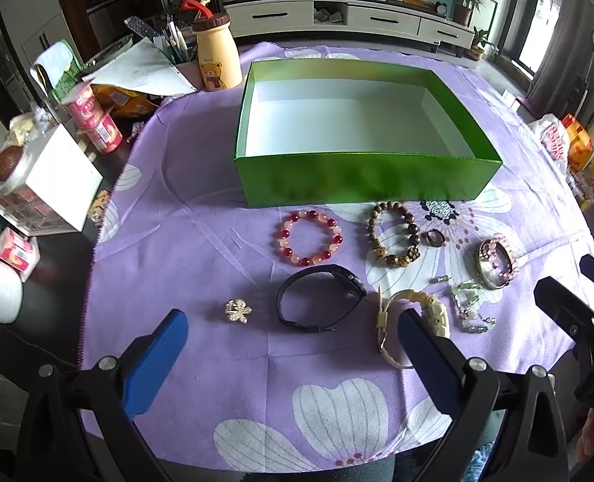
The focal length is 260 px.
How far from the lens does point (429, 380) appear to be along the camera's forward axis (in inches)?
2.99

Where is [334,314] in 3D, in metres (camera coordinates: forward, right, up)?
(0.212, 0.032, -0.063)

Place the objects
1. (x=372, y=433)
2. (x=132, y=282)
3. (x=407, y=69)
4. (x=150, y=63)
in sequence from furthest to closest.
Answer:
(x=150, y=63) > (x=407, y=69) > (x=132, y=282) > (x=372, y=433)

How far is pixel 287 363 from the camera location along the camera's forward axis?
19.3 centimetres

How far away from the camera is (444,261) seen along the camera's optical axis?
23.1 centimetres

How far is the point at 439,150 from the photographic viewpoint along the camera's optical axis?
297 millimetres

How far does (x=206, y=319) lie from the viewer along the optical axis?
21.0 centimetres

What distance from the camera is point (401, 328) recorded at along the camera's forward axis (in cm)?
10.7

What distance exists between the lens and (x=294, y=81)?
31.9 centimetres

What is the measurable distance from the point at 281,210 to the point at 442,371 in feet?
0.70

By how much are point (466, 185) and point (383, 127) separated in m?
0.14

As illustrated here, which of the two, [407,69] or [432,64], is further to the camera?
[432,64]

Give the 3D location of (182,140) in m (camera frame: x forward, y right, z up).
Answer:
(0.315, -0.161, 0.143)

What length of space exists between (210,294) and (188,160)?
0.18 m

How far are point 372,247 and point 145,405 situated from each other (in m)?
0.22

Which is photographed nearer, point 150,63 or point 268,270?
point 268,270

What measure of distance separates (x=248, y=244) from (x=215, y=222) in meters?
0.04

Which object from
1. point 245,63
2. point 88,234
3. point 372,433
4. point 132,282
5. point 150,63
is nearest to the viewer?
point 372,433

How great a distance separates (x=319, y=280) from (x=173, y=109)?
0.37 meters

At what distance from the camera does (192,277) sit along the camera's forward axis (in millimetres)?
227

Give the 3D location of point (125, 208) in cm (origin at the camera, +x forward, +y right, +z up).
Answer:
(26.4, -21.4, 4.0)

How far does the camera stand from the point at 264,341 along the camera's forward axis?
0.662 ft
